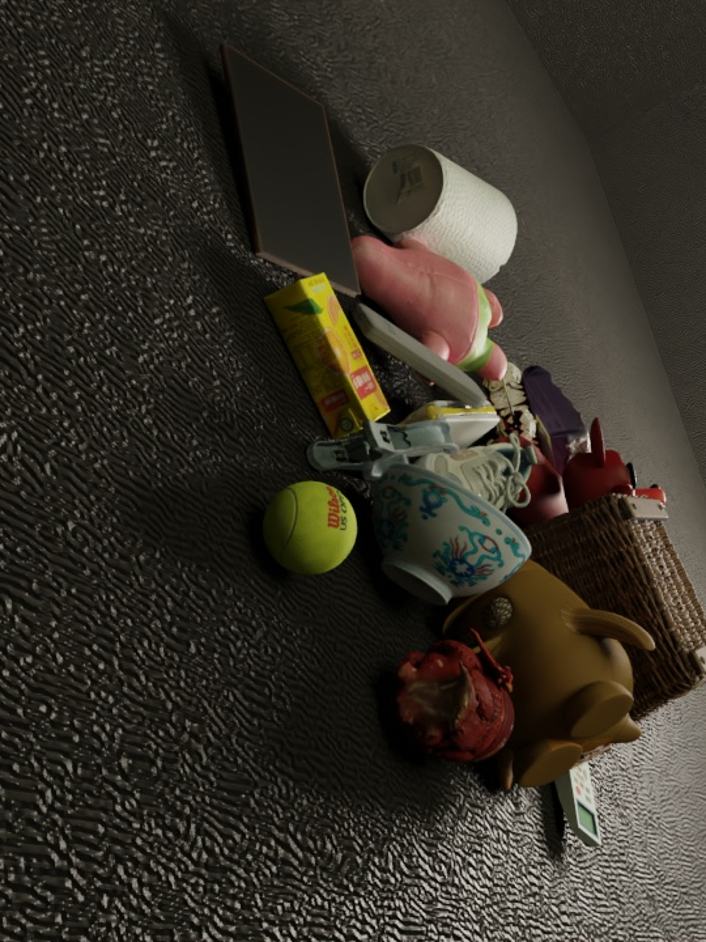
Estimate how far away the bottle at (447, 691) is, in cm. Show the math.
Edges: (476, 634), (475, 762)
True size ≈ 10.0 cm
Apparent size = √((476 − 475)² + (762 − 634)²) = 128 px
Focal length ≈ 1200 px
Depth = focal length × true size ÷ apparent size = 1200 × 10.0 ÷ 128 = 93.8 cm
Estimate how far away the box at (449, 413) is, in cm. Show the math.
Edges: (405, 418), (496, 427)
True size ≈ 9.3 cm
Apparent size = √((496 − 405)² + (427 − 418)²) = 91 px
Depth = focal length × true size ÷ apparent size = 1200 × 9.3 ÷ 91 = 122.6 cm
